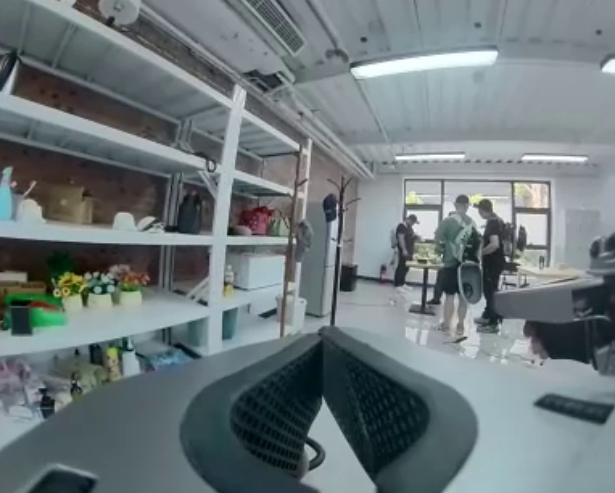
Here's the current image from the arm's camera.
distance from the point at (x=324, y=263) to the point at (x=161, y=184) (m): 2.0
3D distance between the point at (x=464, y=239) and the point at (x=206, y=161) (m): 2.8
depth to the point at (x=206, y=161) (m): 1.2
depth reading for the point at (x=324, y=263) (m): 3.1
